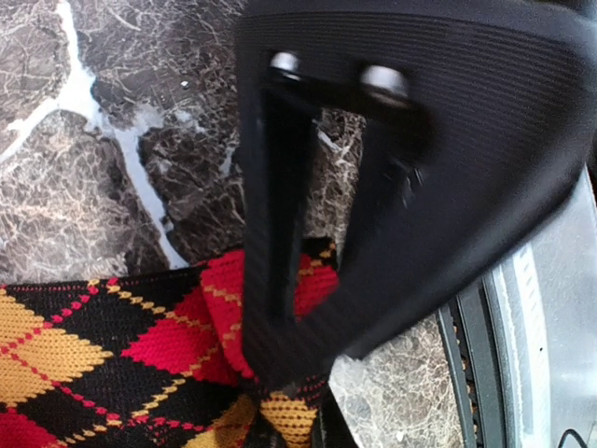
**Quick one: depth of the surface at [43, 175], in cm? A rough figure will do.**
7

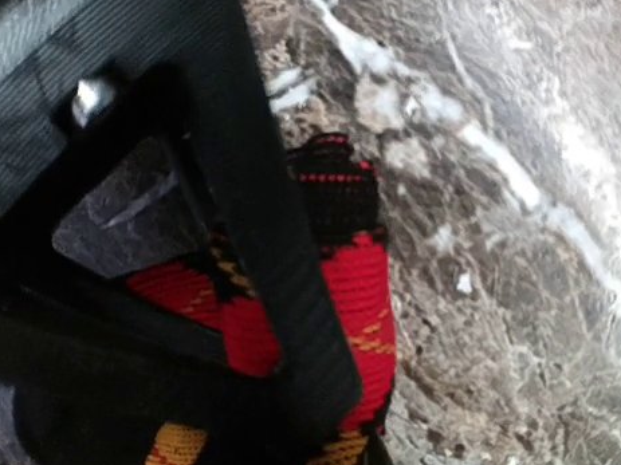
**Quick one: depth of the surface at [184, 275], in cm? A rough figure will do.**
10

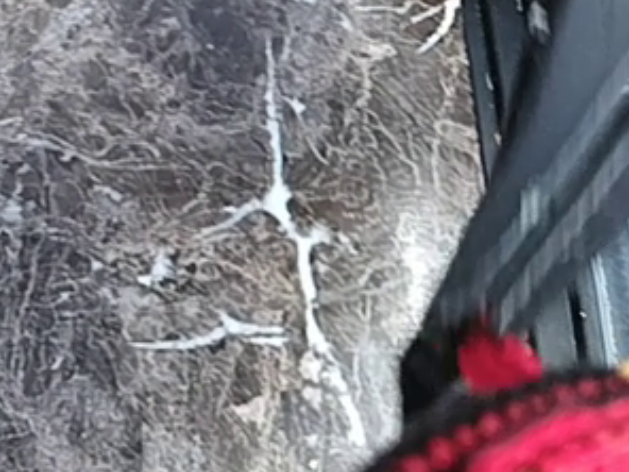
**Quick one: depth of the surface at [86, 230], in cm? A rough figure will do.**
34

